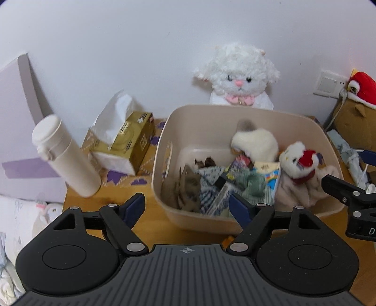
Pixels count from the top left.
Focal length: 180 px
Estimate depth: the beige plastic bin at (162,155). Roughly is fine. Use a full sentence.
The image puts the beige plastic bin at (162,155) at a depth of 26 cm.
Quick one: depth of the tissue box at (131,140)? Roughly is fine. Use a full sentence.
The tissue box at (131,140) lies at roughly 33 cm from the camera.
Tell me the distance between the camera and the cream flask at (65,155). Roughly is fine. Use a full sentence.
The distance between the lens and the cream flask at (65,155) is 23 cm.
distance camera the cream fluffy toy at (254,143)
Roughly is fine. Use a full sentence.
Seen from the camera, the cream fluffy toy at (254,143) lies at a depth of 30 cm.
